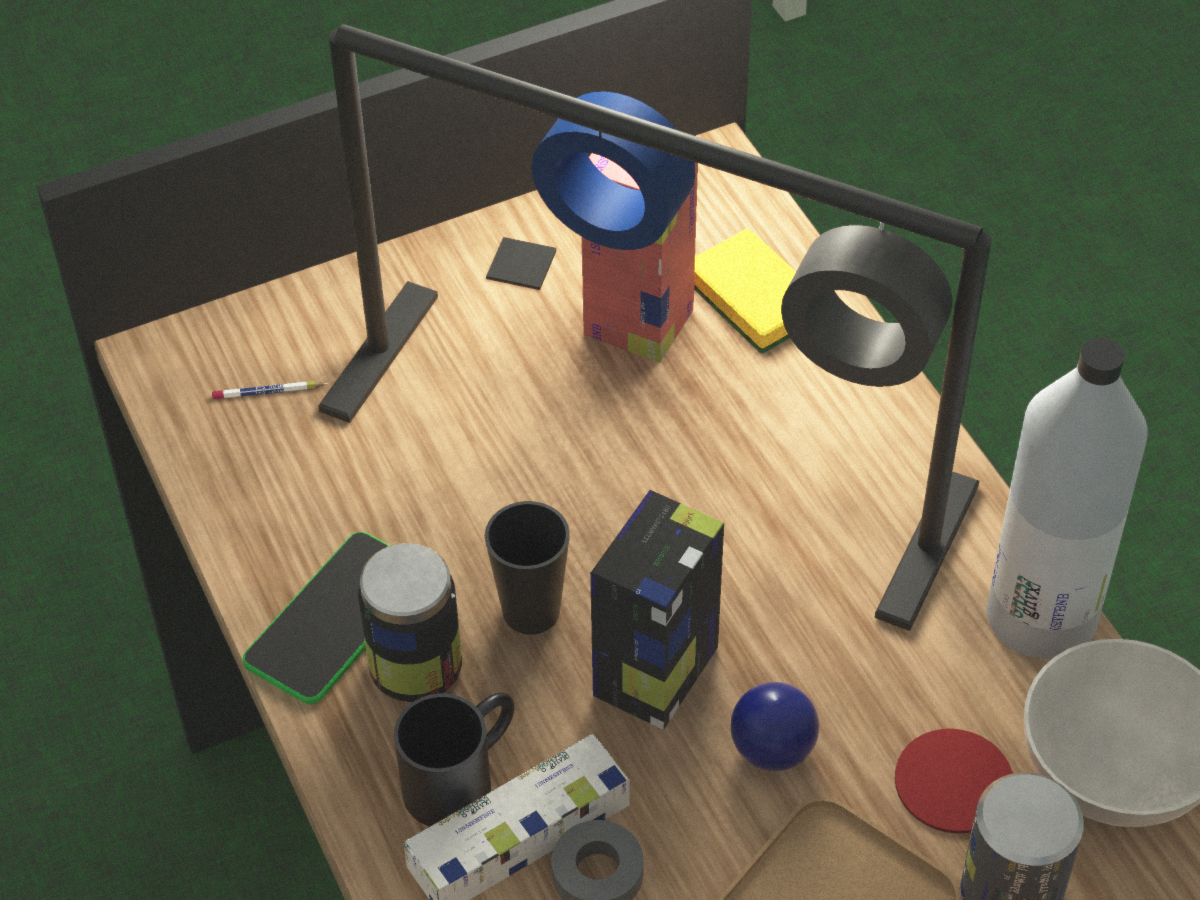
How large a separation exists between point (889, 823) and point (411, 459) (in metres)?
0.513

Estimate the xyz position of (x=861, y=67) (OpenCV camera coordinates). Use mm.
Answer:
(362, -530, 3293)

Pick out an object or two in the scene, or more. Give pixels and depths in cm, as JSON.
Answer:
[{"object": "coaster", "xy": [947, 777], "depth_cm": 179.0}, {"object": "can", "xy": [1022, 840], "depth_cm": 163.5}]

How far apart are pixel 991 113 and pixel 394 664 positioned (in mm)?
1707

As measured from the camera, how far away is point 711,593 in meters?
1.790

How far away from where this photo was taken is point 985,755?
5.910 ft

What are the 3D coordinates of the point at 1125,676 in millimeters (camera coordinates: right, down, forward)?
(401, 173, 1812)

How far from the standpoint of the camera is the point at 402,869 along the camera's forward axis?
1.749 m

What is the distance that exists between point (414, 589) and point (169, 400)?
388mm

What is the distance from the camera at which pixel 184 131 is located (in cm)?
322.5

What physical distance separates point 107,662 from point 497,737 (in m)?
1.007

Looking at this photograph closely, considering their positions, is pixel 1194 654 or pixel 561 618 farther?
pixel 1194 654

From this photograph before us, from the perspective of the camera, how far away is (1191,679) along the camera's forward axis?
178.4cm

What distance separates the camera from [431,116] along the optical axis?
2066mm

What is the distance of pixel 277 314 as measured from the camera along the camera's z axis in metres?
2.099

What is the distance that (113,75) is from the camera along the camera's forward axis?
329.7 centimetres

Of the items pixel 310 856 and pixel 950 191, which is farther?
pixel 950 191
